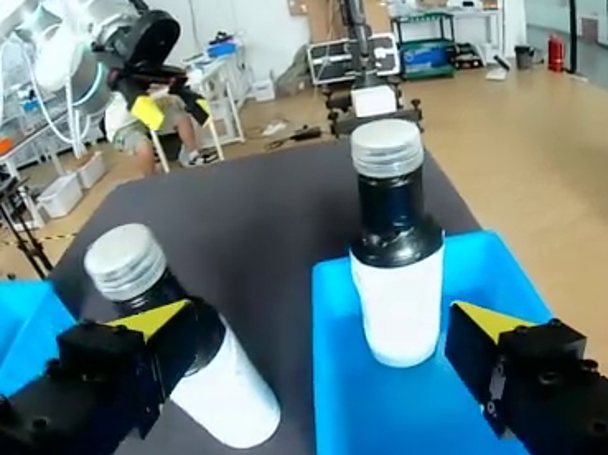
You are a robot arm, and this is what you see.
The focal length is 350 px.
1. How wide does the hand have to open to take the bottle at x=397, y=253?
2.2 in
2. Estimate the distance from the camera to the bottle at x=397, y=253.
8.1 in or so.
